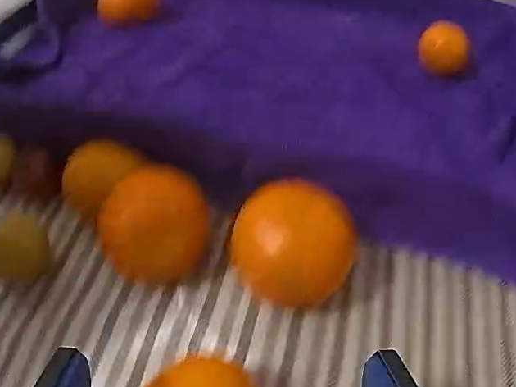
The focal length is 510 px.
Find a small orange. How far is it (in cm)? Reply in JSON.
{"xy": [296, 237], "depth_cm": 15.7}
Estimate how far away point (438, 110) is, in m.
0.24
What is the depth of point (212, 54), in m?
0.28
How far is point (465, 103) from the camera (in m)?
0.24
